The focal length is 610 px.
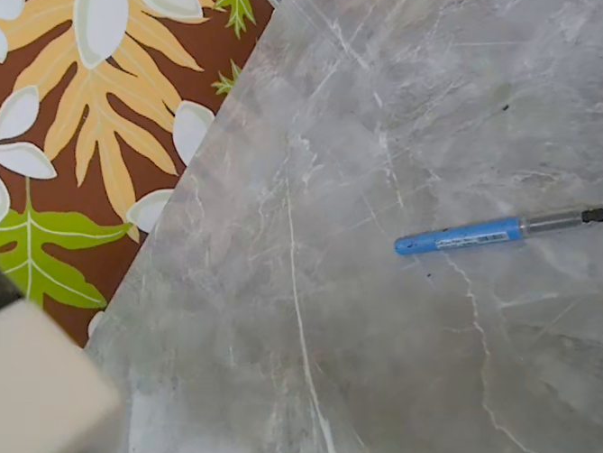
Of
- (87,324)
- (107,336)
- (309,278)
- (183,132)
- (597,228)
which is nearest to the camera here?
(597,228)

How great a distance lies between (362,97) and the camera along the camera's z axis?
20.10 inches

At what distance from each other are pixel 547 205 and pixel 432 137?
0.354 feet

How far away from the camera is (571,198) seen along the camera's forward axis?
33.2 centimetres

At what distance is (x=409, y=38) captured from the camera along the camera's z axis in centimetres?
51.0

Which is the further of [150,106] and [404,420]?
[150,106]

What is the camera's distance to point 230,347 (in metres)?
0.457

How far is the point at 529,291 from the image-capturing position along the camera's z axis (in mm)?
319

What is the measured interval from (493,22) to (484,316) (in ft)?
0.705

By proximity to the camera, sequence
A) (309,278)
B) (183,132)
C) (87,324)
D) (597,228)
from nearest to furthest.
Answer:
(597,228), (309,278), (87,324), (183,132)

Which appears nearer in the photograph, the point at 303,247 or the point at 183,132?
the point at 303,247

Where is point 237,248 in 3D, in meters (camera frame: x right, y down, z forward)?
(-0.057, 0.019, 0.522)

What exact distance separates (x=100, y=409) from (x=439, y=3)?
1.605ft

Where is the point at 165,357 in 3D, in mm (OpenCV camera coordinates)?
(-120, 107, 511)

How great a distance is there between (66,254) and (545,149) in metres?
0.516

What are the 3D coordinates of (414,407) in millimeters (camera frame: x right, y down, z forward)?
(59, 91, 326)

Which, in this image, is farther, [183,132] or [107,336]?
[183,132]

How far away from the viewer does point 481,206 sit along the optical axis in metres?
0.369

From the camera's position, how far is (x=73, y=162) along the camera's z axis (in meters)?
0.668

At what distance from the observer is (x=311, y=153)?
520mm

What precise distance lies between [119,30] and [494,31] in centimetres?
42.6

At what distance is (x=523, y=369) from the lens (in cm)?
29.9

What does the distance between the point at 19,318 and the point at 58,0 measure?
655 mm
